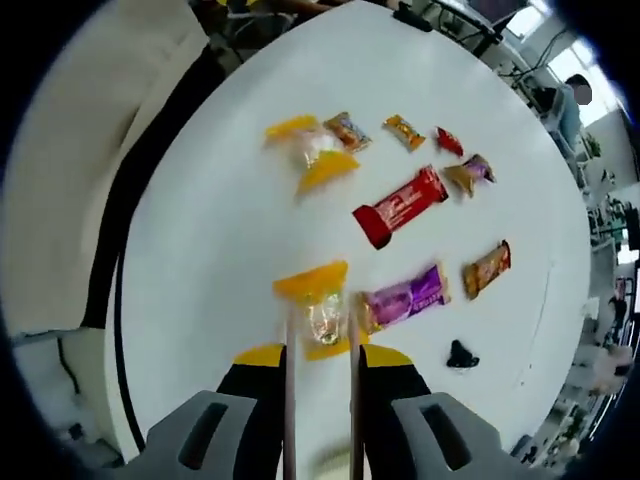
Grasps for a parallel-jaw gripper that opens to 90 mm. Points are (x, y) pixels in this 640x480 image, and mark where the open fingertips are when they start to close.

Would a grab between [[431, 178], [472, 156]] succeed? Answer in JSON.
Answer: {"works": false, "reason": "finger_hits_object"}

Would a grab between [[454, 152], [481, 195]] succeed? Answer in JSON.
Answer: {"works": true}

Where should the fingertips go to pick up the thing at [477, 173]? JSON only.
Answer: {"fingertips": [[458, 153], [479, 190]]}

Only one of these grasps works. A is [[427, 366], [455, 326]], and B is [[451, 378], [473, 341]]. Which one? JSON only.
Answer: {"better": "B", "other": "misses"}

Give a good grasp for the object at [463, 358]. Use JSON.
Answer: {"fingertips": [[450, 378], [473, 342]]}

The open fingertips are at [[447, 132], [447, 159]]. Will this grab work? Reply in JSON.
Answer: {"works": true}

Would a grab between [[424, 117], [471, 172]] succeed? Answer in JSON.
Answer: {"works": false, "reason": "blocked"}

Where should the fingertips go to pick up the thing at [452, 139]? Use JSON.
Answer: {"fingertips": [[439, 123], [445, 160]]}

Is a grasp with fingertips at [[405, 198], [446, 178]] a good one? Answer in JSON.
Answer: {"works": false, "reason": "finger_hits_object"}

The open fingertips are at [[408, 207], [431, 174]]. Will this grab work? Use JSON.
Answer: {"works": false, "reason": "too_narrow"}

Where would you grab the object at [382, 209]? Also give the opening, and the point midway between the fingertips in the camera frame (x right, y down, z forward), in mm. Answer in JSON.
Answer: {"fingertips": [[391, 178], [422, 226]], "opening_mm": 51, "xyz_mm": [74, -40, 175]}

